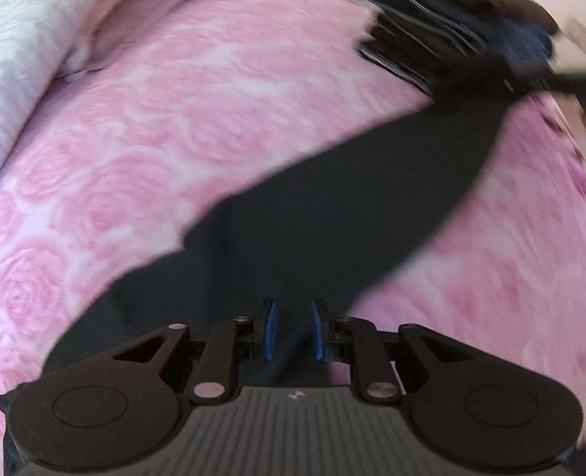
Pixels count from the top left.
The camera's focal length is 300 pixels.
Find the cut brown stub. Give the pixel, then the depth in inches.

I can't spot any cut brown stub.

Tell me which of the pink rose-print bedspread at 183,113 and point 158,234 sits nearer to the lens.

I'd say point 158,234.

